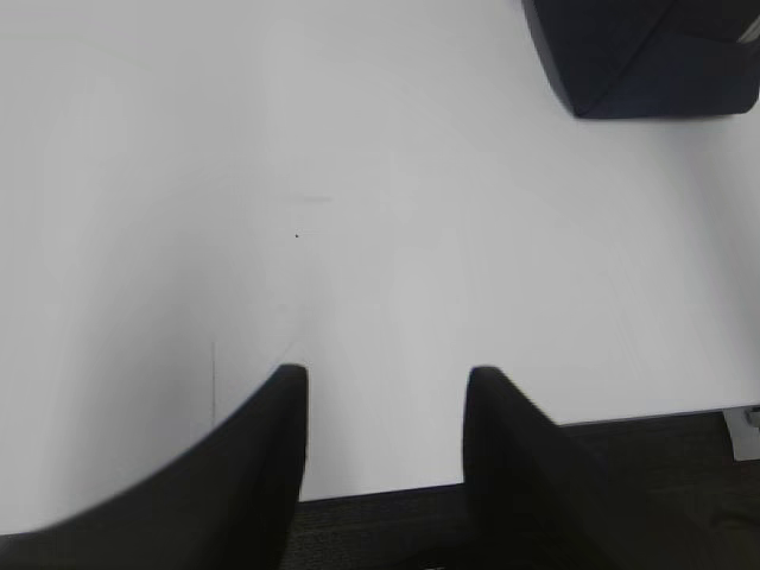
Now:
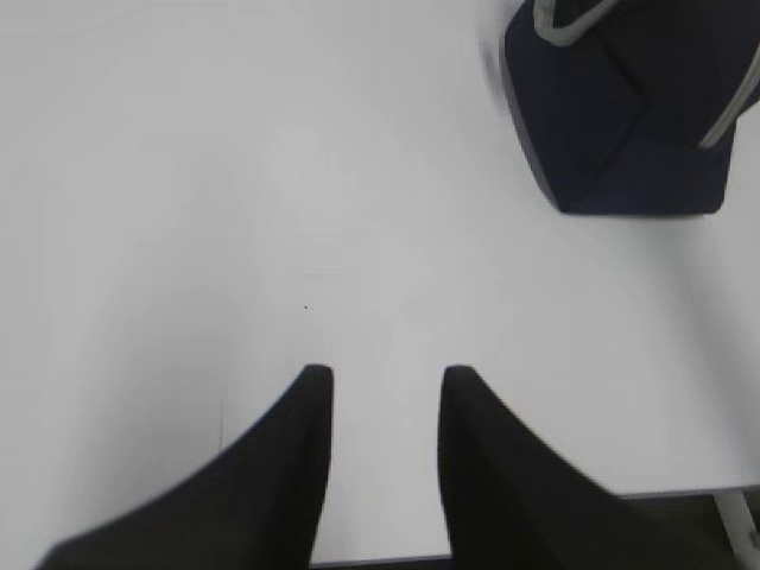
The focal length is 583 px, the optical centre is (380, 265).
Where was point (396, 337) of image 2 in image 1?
[395, 264]
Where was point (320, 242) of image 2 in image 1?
[310, 160]
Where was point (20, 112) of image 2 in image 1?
out of view
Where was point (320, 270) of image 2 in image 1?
[311, 191]
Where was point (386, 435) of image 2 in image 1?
[386, 367]
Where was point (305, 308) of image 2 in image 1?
[298, 234]
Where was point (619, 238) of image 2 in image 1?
[639, 144]
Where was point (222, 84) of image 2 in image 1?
out of view
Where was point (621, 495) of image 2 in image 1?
[627, 421]
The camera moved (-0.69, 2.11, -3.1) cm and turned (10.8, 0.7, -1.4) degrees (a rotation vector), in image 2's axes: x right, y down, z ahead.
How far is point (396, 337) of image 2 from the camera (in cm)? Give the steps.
In image 1: (395, 264)
Lens distortion: small
With the camera's turn undone = (395, 264) rotated by (-10.8, -0.7, 1.4) degrees = (387, 375)
Parallax in y = 375 − 337 = 38 px
Pixels from centre = 375 − 265 = 110 px
Depth = (focal length × move down − pixels from centre × move ahead) / parallax = (583 × 2.11 − 110 × (-3.1)) / 38 = (1230.13 − (-341)) / 38 = 1571.13 / 38 = 41.3 cm
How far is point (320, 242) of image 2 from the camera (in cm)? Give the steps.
In image 1: (310, 160)
Lens distortion: small
With the camera's turn undone = (310, 160) rotated by (-10.8, -0.7, 1.4) degrees = (305, 269)
Parallax in y = 269 − 242 = 27 px
Pixels from centre = 269 − 265 = 4 px
Depth = (focal length × move down − pixels from centre × move ahead) / parallax = (583 × 2.11 − 4 × (-3.1)) / 27 = (1230.13 − (-12.4)) / 27 = 1242.53 / 27 = 46.0 cm
